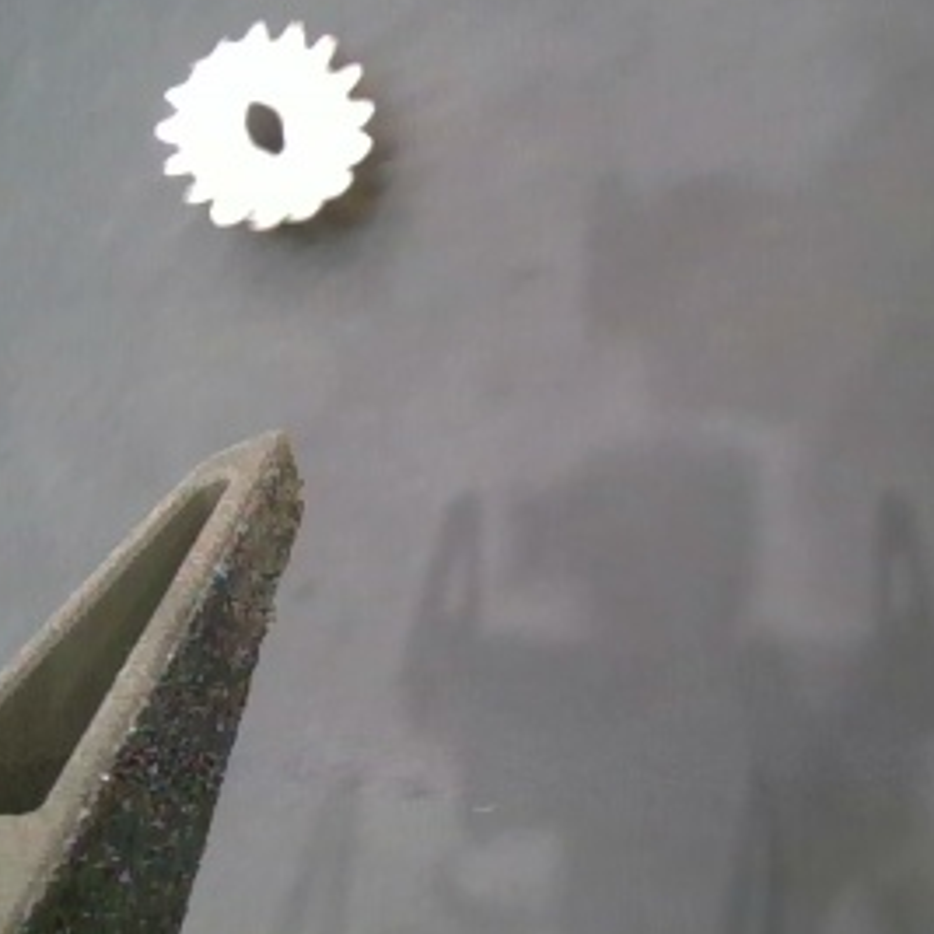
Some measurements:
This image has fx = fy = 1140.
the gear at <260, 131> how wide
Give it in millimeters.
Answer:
Somewhere near 43 mm.
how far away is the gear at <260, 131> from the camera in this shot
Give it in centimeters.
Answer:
Close to 25.5 cm.
